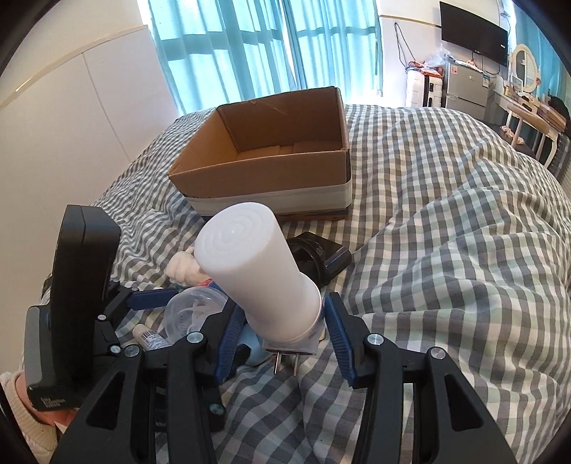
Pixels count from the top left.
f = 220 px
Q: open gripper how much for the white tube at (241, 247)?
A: 2.6 centimetres.
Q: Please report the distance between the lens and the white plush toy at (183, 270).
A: 23.6 centimetres.
